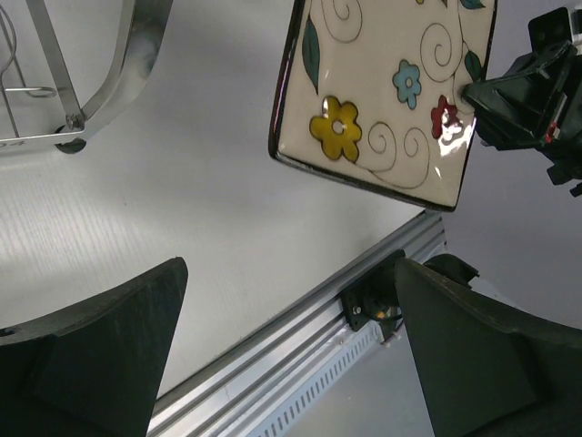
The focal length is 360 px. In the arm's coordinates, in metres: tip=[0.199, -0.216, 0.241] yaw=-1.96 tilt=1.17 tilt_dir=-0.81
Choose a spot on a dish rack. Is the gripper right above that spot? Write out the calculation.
Dish rack: at (144, 17)
Going straight down, the gripper lands at: (108, 264)
Offset right in the image ≈ -0.046 m (measured in the arm's xy plane; from this camera angle, the point appears right of the landing spot)
Offset up in the image ≈ 0.117 m
Image right, in the arm's axes = (cos(yaw), sin(yaw)) = (cos(-1.96), sin(-1.96)) = (-0.379, -0.925)
Image up, in the arm's axes = (-sin(yaw), cos(yaw)) = (0.925, -0.379)
Move = offset right · image right + offset up · image up = -0.046 · (-0.379, -0.925) + 0.117 · (0.925, -0.379) = (0.126, -0.002) m
New position = tip + move = (0.199, -0.216) + (0.126, -0.002) = (0.325, -0.218) m
Distance to move = √(0.126² + (-0.002)²) = 0.126 m
Lined up (within 0.02 m)? 0.126 ≥ 0.02, so no
